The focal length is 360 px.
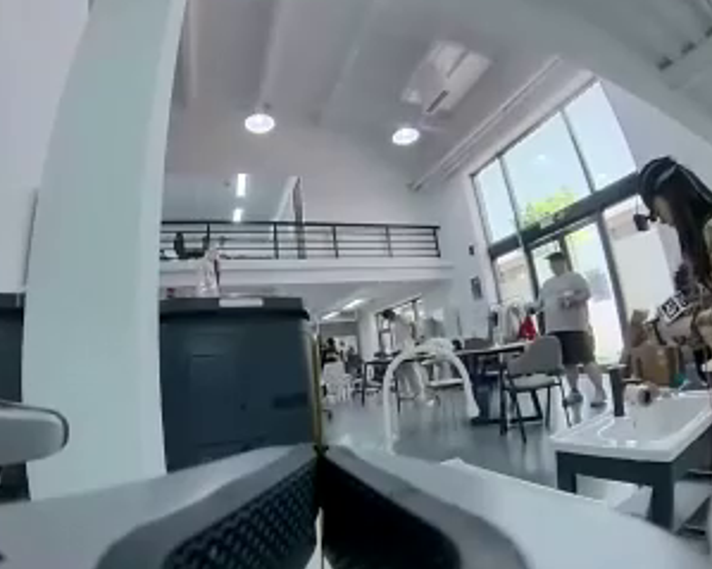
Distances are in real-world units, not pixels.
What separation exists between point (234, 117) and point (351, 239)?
302.8 cm

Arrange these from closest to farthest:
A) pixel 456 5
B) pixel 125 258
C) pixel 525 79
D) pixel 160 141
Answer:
pixel 125 258 → pixel 160 141 → pixel 456 5 → pixel 525 79

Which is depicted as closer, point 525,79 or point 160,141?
point 160,141

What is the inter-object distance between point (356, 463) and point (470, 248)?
6.766 metres

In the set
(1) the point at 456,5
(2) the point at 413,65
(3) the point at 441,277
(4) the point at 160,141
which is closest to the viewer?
(4) the point at 160,141

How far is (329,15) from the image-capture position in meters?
4.110

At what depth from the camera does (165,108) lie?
0.796m

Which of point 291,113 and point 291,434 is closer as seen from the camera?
point 291,434

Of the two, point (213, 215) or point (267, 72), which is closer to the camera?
point (267, 72)

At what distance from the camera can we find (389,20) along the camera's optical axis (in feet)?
13.765

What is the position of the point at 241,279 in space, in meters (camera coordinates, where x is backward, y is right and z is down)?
(-5.770, -1.903, -0.076)

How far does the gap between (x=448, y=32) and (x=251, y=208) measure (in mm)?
4281

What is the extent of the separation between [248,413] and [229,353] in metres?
0.183

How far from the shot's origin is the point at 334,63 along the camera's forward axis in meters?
4.935

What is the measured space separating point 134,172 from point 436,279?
627.8 cm

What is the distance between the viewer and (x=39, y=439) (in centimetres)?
13.4

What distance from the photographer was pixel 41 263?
0.499m

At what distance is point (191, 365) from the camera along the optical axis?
3.078 feet

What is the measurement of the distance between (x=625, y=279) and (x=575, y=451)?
444.1 centimetres

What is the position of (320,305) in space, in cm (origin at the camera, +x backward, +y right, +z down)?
(-621.4, -62.1, 37.5)

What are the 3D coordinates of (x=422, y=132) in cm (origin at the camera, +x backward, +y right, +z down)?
(-654.2, 131.1, -292.5)

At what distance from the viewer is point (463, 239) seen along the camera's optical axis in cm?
658.5

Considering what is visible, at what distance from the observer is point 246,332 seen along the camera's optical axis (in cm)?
103.9
